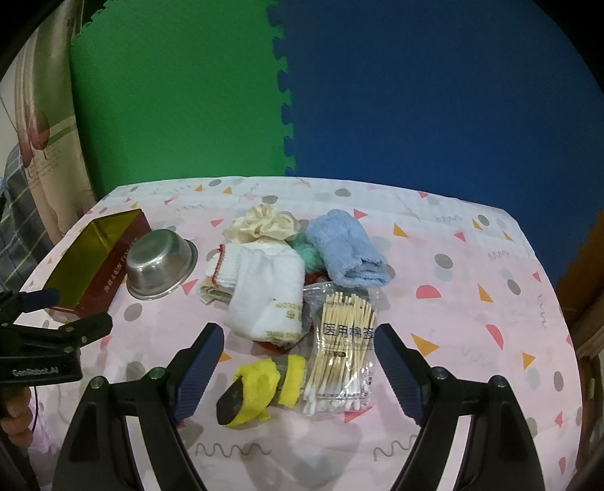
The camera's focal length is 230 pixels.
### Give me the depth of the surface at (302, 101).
375 mm

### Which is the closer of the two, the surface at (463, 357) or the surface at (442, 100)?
the surface at (463, 357)

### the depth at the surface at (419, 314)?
236 mm

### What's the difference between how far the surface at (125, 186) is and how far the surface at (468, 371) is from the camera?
403 mm

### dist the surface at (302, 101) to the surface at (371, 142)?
157 mm

